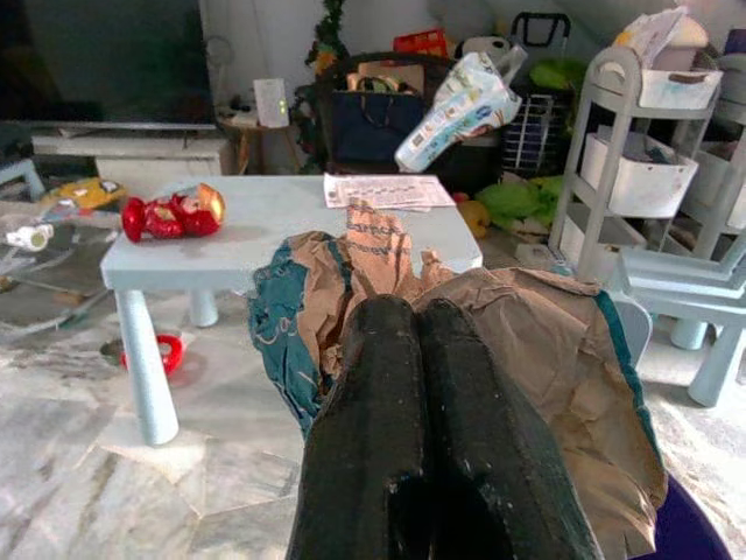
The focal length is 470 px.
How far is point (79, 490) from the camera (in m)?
0.966
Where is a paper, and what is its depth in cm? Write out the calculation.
Location: (417, 193)
Edge pixels: (324, 191), (446, 193)
Size in pixels = sqrt((446 - 324)^2 + (193 - 191)^2) = 122 px
Real size: about 31.1 cm
Distance = focal length * real size / size in pixels = 470 * 31.1 / 122 = 119.8 cm
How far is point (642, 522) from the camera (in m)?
0.086
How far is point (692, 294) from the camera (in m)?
1.168
